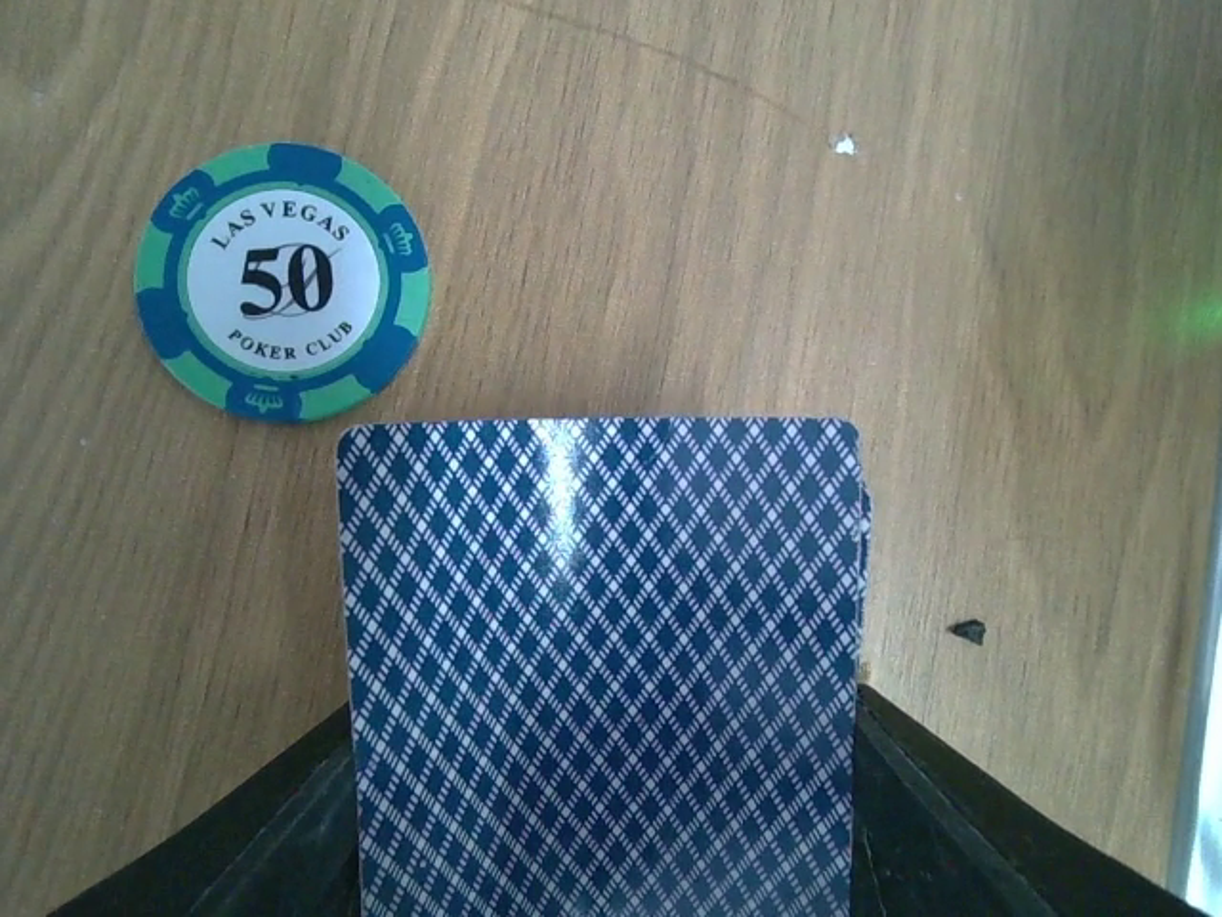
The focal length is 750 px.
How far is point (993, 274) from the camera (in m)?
0.125
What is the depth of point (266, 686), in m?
0.105
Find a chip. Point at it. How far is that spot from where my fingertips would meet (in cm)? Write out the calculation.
Where the fingertips would meet: at (614, 735), depth ~ 9.5 cm
Chip: at (281, 262), depth ~ 10.6 cm
Forward = object depth - fingertip depth = 10.6 - 9.5 = 1.1 cm
Right of the fingertips ~ -4.7 cm
Down from the fingertips ~ -6.3 cm
Straight-line distance = sqrt(forward**2 + right**2 + down**2) = sqrt(1.1**2 + (-4.7)**2 + (-6.3)**2) = 7.9 cm
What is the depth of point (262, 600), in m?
0.106
